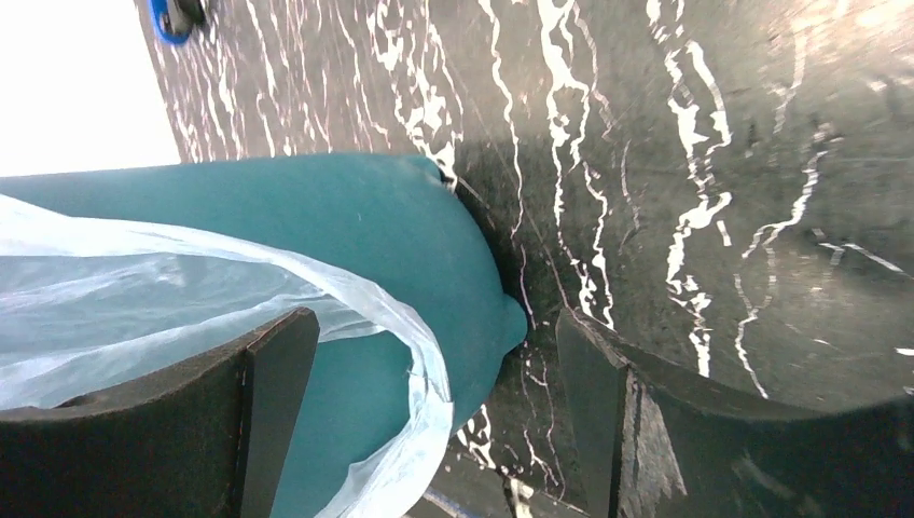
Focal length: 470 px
Prompt: Answer farther or closer: relative to the camera, which way must the round teal plastic bin near (360,210) move to reach the thin translucent light-blue plastic bag near (128,294)?
Response: Closer

Prompt: To put the thin translucent light-blue plastic bag near (128,294) where the round teal plastic bin near (360,210) is, should it go right or left in the photo?
Response: Right

Prompt: To get the round teal plastic bin near (360,210) onto the thin translucent light-blue plastic bag near (128,294), is the required image direction down or up?
Response: Down

